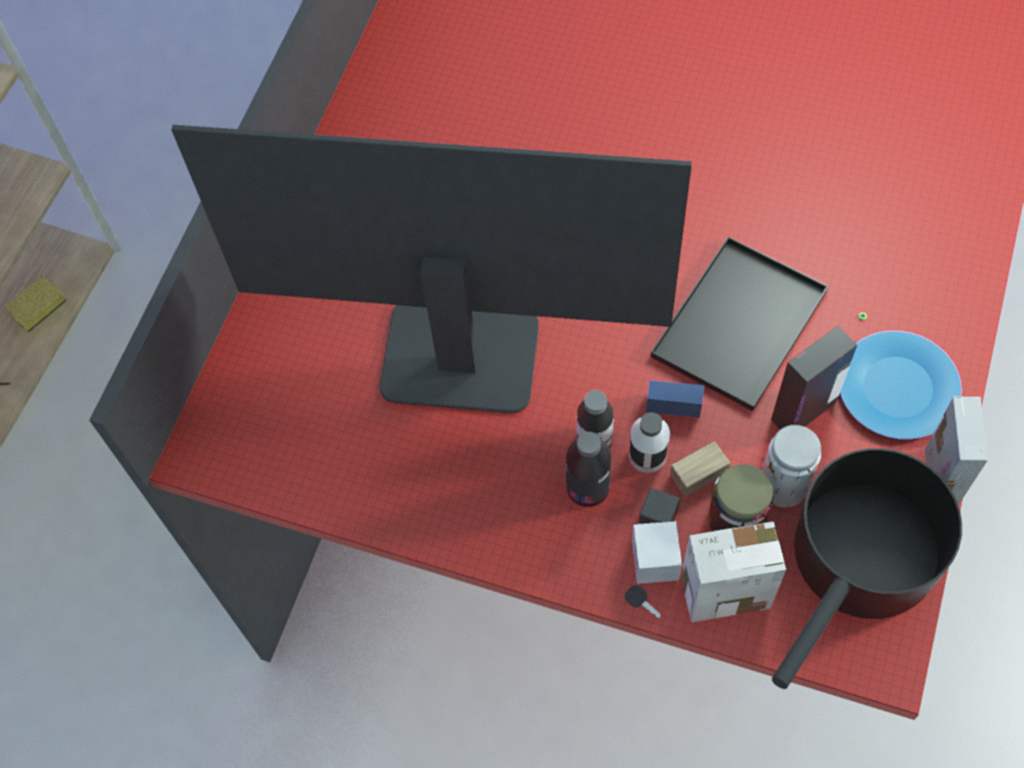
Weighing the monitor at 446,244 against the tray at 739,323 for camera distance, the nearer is the monitor.
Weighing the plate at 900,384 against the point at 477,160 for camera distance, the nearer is the point at 477,160.
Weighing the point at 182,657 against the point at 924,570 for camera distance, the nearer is the point at 924,570.
